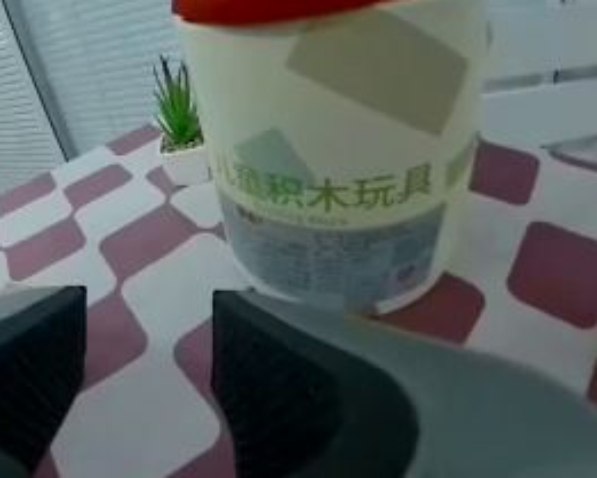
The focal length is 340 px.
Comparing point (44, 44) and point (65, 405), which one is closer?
point (65, 405)

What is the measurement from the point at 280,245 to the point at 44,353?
14.5cm

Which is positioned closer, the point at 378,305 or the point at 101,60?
the point at 378,305

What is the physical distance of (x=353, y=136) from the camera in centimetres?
14.6

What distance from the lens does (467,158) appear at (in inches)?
7.42

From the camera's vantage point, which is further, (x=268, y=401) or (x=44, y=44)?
(x=44, y=44)

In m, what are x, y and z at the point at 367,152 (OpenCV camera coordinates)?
(0.030, -0.035, 0.152)

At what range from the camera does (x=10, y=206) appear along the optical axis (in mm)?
332

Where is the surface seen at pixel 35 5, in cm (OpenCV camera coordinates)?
(-52.9, -47.7, 46.4)

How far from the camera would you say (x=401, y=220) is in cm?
18.5

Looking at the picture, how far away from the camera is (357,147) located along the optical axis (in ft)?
0.49

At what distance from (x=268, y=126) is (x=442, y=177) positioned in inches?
3.54

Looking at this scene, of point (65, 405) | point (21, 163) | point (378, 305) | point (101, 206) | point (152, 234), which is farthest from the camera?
point (21, 163)

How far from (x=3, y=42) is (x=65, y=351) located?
33.40 inches

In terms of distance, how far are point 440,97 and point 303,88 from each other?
6.0cm

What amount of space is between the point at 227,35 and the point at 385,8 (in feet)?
0.20

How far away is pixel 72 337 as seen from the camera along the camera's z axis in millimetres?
86

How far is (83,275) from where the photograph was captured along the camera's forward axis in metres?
0.26

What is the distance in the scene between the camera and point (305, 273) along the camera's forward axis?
21.4 centimetres

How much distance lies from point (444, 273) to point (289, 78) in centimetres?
19.1

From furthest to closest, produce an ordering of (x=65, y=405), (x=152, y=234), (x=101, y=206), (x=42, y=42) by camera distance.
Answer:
(x=42, y=42), (x=101, y=206), (x=152, y=234), (x=65, y=405)

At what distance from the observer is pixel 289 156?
158 millimetres

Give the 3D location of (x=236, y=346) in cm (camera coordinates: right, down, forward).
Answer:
(-1.6, 3.0, 9.9)
